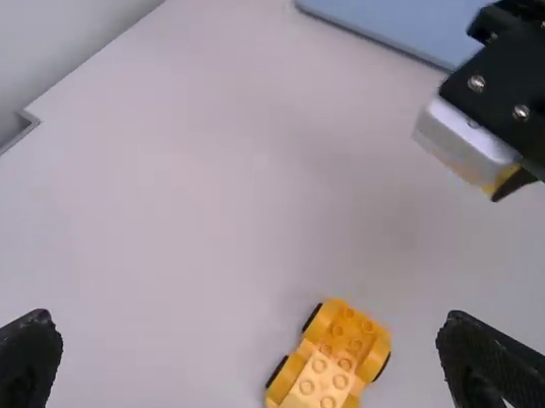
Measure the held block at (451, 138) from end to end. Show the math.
Physical size ≈ 4.1 cm
Edges: (419, 115), (504, 175)
Size in pixels = sqrt((504 - 419)^2 + (175 - 115)^2) = 104 px
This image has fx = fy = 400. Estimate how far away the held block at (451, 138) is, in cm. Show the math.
Distance = focal length * physical size / size in pixels = 400 * 4.1 / 104 = 15.8 cm
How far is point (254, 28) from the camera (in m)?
0.51
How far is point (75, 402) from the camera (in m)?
0.28
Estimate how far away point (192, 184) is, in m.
0.38
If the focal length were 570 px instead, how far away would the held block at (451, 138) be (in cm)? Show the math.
Distance = focal length * physical size / size in pixels = 570 * 4.1 / 104 = 22.5 cm
